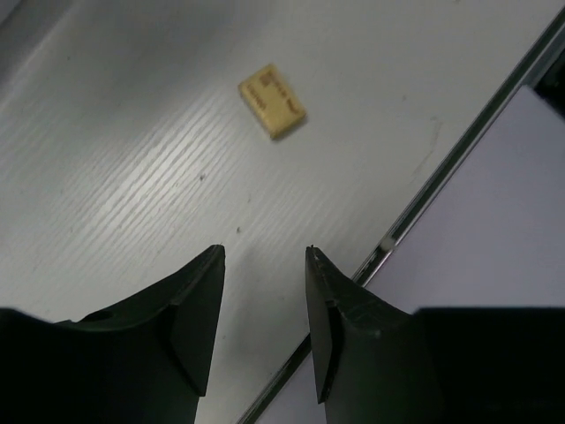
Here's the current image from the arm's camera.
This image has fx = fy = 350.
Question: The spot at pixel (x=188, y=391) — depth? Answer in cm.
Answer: about 9 centimeters

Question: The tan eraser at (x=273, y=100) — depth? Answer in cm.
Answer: about 18 centimeters

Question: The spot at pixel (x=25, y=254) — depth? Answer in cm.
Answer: about 18 centimeters

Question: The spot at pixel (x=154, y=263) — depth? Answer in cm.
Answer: about 19 centimeters

